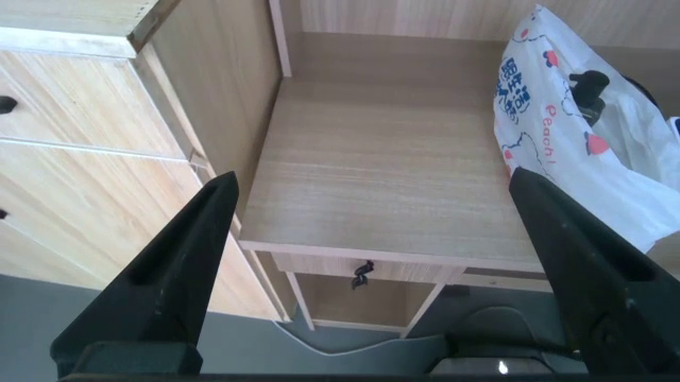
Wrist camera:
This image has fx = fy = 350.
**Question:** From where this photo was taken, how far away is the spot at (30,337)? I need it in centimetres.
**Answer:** Around 102.2 cm.

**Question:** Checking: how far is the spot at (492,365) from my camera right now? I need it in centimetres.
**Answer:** Around 92.3 cm.

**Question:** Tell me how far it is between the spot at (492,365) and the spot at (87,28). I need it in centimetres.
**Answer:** My estimate is 105.2 cm.

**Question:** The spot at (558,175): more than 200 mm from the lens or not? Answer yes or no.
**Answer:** Yes.

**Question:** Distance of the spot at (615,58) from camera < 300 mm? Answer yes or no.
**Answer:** No.

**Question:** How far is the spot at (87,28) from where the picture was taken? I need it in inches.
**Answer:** Roughly 9.7 in.

